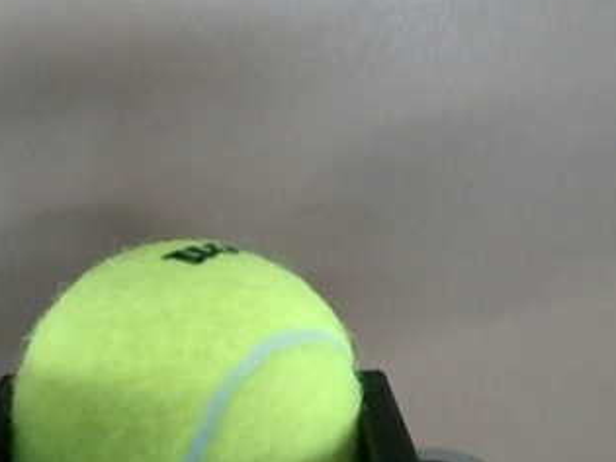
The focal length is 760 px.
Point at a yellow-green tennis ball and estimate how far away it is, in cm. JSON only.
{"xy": [188, 388], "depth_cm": 12.2}
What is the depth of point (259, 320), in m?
0.131
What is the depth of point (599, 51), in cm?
24.0
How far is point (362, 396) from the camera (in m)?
0.141
